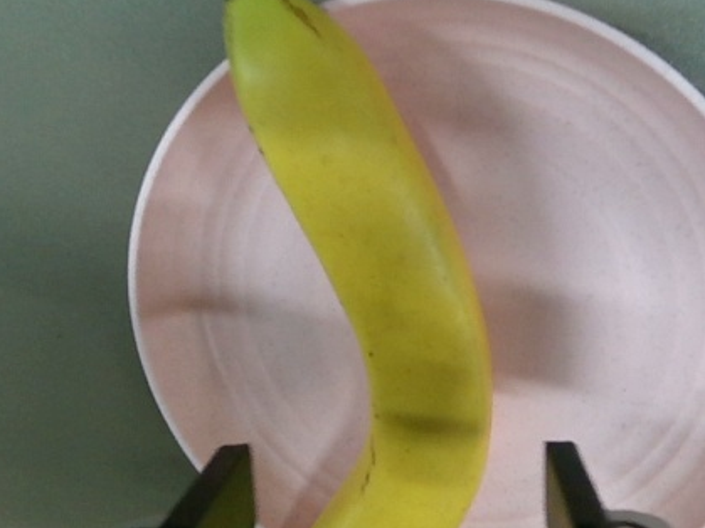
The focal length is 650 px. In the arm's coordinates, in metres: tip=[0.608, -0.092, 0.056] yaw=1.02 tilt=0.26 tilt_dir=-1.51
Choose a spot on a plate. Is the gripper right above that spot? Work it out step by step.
Plate: at (614, 214)
Spot straight below the gripper: (408, 449)
Offset right in the picture: about 0.052 m
Offset up in the picture: about 0.057 m
Picture right, in the arm's axes = (cos(yaw), sin(yaw)) = (cos(1.02), sin(1.02)) = (0.523, 0.852)
Picture up, in the arm's axes = (-sin(yaw), cos(yaw)) = (-0.852, 0.523)
Move = offset right * picture right + offset up * picture up = 0.052 * (0.523, 0.852) + 0.057 * (-0.852, 0.523) = (-0.021, 0.074) m
New position = tip + move = (0.608, -0.092) + (-0.021, 0.074) = (0.587, -0.018) m
Distance to move = sqrt((-0.021)^2 + 0.074^2) = 0.077 m
Lined up (within 0.02 m)? 0.077 >= 0.02, so no
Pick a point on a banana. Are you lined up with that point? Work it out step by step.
Banana: at (345, 163)
Spot straight below the gripper: (408, 449)
Offset right in the picture: about -0.012 m
Offset up in the picture: about 0.077 m
Picture right, in the arm's axes = (cos(yaw), sin(yaw)) = (cos(1.02), sin(1.02)) = (0.523, 0.852)
Picture up, in the arm's axes = (-sin(yaw), cos(yaw)) = (-0.852, 0.523)
Move = offset right * picture right + offset up * picture up = -0.012 * (0.523, 0.852) + 0.077 * (-0.852, 0.523) = (-0.072, 0.030) m
New position = tip + move = (0.608, -0.092) + (-0.072, 0.030) = (0.536, -0.062) m
Distance to move = sqrt((-0.072)^2 + 0.030^2) = 0.078 m
Lined up (within 0.02 m)? 0.078 >= 0.02, so no
